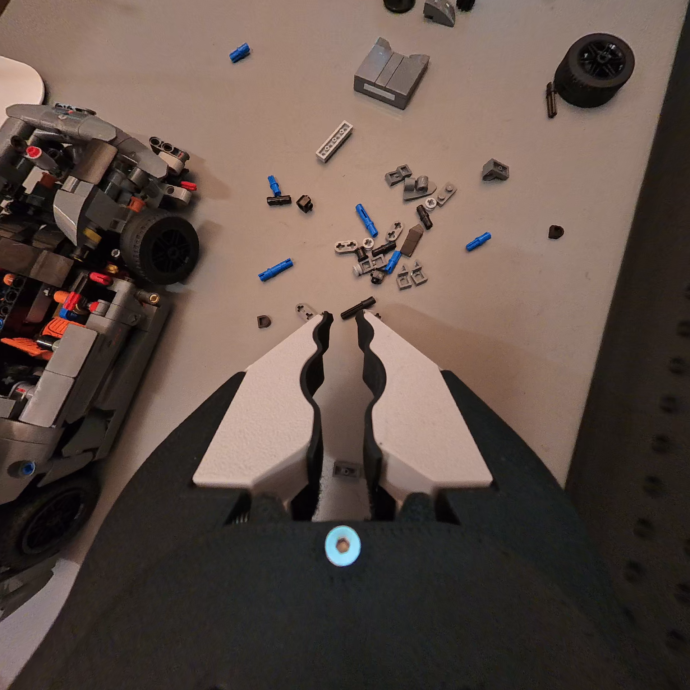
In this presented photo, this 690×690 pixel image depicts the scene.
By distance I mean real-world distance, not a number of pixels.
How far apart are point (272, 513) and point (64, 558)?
0.212 meters

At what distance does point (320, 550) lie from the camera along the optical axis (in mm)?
49

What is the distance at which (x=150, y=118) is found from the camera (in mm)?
213

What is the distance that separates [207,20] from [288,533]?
34.5 centimetres

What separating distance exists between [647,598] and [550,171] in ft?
0.805

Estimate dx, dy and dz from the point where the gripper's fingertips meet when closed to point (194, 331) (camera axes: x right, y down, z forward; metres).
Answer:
(-0.099, 0.007, 0.037)

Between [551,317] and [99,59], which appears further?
[99,59]

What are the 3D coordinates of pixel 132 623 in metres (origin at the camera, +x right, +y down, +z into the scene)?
(-0.030, 0.040, 0.041)

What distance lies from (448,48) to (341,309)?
0.689ft

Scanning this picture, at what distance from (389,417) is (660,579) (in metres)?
0.181

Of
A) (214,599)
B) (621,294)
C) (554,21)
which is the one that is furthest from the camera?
(554,21)

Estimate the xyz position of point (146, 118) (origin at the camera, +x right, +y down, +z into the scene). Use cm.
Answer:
(-14.6, -16.7, 21.3)

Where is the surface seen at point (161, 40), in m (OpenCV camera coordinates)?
(-0.141, -0.234, 0.222)

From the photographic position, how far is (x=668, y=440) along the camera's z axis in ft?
0.491

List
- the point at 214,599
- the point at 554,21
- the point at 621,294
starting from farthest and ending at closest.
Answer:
the point at 554,21, the point at 621,294, the point at 214,599

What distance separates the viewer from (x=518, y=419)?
0.174 metres

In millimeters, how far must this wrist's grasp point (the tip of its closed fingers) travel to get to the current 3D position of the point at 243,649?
127

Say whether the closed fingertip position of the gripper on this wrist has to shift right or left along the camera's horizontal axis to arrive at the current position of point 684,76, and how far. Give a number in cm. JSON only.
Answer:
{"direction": "right", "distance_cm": 22.5}

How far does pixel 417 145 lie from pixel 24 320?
0.265m

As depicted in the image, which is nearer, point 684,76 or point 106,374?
point 106,374

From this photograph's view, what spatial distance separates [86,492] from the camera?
0.165 metres

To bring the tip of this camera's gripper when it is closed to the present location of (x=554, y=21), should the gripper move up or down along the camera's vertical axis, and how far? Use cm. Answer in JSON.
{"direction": "up", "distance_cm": 22.1}

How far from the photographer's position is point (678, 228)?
0.168 metres

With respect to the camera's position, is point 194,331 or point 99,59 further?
point 99,59

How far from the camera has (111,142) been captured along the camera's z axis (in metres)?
0.151

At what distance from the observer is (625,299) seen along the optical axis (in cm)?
17.4

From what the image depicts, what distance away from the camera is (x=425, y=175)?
0.198m
